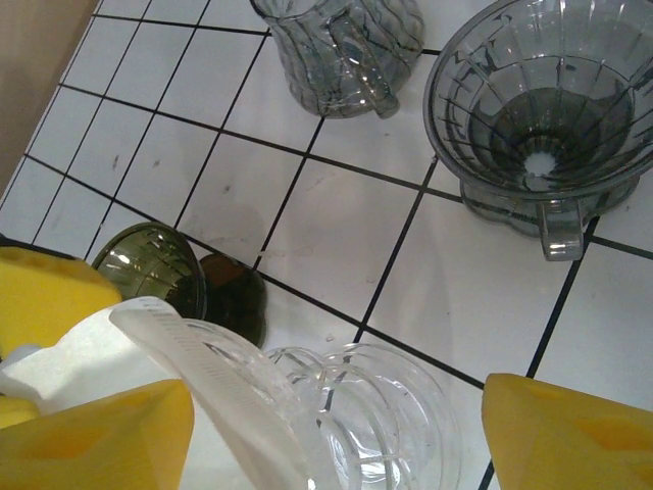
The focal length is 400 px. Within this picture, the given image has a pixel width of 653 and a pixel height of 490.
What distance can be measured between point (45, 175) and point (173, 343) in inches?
19.27

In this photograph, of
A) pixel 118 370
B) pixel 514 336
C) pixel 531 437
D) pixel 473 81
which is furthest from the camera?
pixel 514 336

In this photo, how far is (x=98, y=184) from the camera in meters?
0.43

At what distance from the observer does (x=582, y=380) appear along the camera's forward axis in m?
0.21

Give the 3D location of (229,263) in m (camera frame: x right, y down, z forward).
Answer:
(-0.075, 0.011, 0.313)

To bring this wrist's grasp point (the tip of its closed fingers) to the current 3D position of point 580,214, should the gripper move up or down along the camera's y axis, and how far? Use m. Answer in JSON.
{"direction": "up", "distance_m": 0.048}

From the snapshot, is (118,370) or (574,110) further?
(574,110)

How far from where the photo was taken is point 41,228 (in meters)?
0.46

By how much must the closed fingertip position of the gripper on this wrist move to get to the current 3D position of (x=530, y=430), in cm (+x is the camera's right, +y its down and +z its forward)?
(3.5, -0.2, -2.1)

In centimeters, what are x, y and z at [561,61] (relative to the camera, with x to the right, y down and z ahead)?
(11.6, -9.2, 19.6)

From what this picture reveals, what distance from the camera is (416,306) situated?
254 millimetres

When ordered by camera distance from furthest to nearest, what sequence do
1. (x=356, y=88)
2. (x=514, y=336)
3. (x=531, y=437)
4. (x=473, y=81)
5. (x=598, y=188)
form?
(x=356, y=88), (x=514, y=336), (x=473, y=81), (x=598, y=188), (x=531, y=437)

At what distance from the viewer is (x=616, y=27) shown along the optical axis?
0.564 feet

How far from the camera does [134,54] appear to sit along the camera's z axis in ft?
1.49

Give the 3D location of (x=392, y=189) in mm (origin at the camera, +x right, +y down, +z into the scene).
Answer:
(46, -42, 280)

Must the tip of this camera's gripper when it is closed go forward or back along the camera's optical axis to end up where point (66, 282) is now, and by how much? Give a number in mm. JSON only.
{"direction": "forward", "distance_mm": 80}

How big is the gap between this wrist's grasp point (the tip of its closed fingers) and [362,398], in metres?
0.17

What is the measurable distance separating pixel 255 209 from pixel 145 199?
13.4 centimetres

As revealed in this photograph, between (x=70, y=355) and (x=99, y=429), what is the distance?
0.149ft

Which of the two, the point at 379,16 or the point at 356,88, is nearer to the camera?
the point at 379,16

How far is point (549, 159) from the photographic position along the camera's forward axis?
0.24 meters

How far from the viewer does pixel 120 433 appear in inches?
2.60

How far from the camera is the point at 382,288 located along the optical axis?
0.875 feet

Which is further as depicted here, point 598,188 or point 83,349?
point 598,188

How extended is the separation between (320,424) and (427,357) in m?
0.08

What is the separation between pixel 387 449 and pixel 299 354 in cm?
8.2

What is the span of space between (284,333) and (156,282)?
10.1cm
